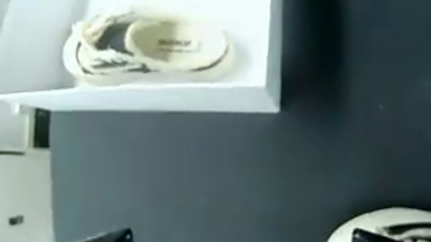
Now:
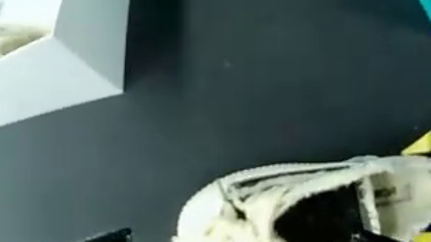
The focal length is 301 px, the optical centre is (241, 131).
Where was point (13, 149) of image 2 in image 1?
[131, 141]
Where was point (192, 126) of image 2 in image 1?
[344, 161]
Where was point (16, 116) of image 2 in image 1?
[138, 109]
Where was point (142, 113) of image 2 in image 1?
[296, 138]
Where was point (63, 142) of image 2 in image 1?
[201, 148]
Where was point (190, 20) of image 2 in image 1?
[349, 49]
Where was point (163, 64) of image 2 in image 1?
[321, 91]
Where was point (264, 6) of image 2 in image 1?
[417, 53]
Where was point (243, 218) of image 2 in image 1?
out of view
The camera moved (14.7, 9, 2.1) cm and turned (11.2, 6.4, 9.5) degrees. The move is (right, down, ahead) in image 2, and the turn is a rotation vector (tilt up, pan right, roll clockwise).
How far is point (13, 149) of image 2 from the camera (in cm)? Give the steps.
Match in image 1: (131, 141)
Lens distortion: too large to triangulate
Estimated depth: about 34.4 cm
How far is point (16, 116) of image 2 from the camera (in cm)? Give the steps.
Match in image 1: (138, 109)
Lens distortion: too large to triangulate
Estimated depth: about 34.1 cm
